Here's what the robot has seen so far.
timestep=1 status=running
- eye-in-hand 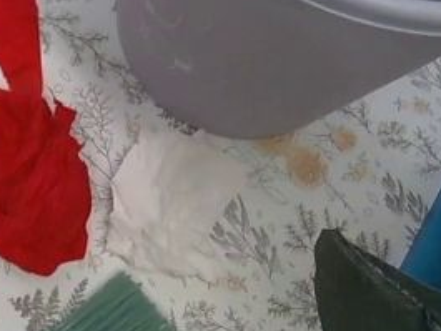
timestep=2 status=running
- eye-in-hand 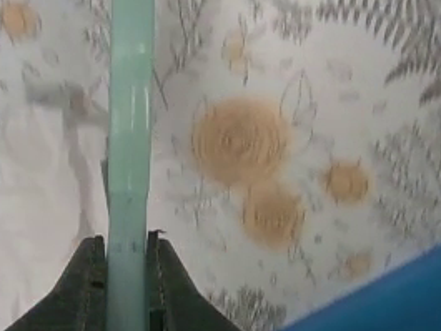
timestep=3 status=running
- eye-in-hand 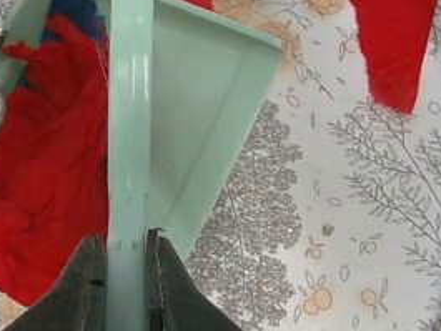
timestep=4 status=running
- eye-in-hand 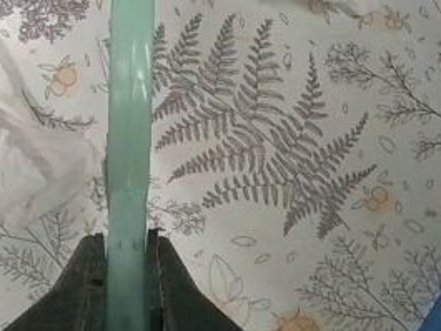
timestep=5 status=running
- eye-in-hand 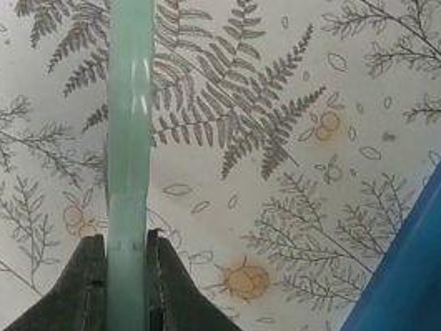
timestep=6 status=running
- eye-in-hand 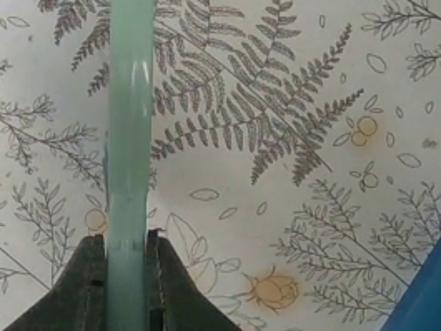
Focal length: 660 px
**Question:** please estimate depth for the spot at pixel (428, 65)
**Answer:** Approximately 0.291 m.

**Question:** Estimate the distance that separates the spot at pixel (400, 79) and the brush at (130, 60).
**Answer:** My estimate is 0.171 m.

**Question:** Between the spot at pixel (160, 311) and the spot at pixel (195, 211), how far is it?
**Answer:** It's about 0.194 m.

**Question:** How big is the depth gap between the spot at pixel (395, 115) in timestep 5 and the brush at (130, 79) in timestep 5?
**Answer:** I'd say 0.165 m.

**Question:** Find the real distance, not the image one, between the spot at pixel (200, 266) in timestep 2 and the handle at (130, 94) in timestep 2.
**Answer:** Best guess: 0.202 m.

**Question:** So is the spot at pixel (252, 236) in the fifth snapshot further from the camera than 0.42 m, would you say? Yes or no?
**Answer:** No

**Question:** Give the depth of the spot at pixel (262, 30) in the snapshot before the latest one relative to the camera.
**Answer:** Approximately 0.296 m.

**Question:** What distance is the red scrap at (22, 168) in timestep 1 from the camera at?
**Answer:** I'd say 0.424 m.

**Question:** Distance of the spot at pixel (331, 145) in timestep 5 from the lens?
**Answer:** 0.309 m, roughly.

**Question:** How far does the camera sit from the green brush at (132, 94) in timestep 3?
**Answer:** Somewhere near 0.142 m.

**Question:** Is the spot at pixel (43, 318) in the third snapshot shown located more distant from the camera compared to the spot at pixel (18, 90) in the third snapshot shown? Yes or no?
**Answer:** No

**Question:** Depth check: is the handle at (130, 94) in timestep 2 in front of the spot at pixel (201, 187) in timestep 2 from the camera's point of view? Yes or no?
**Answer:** Yes

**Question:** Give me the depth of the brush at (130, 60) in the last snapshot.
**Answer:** I'd say 0.151 m.

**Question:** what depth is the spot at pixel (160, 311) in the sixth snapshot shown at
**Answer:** It's about 0.097 m away.

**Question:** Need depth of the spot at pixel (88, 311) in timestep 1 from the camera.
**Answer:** The camera is 0.439 m from the spot at pixel (88, 311) in timestep 1.

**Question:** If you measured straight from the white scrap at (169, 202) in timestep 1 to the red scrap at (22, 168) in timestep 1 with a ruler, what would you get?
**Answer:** Approximately 0.103 m.

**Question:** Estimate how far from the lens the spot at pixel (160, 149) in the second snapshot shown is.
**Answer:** Depth: 0.315 m.

